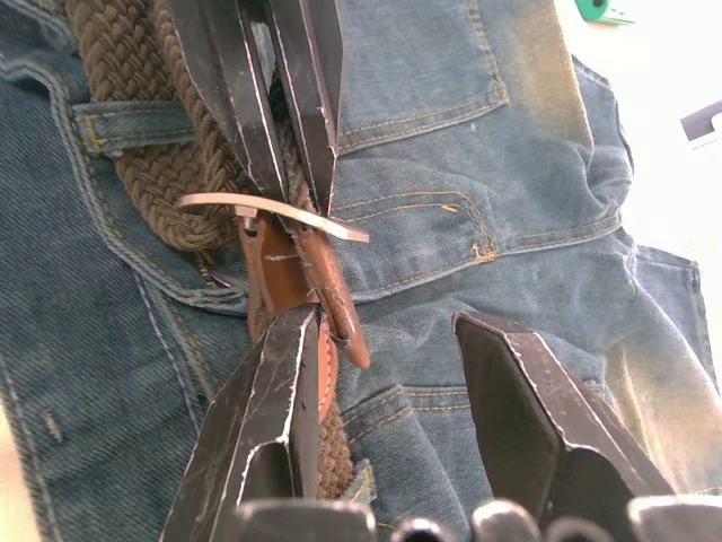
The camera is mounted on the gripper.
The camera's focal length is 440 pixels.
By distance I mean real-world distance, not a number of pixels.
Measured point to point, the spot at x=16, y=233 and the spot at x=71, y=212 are 1.4 cm apart.
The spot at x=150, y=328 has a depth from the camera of 12.9 cm.
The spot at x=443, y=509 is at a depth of 16.5 cm.
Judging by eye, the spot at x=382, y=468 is 15.9 cm from the camera.
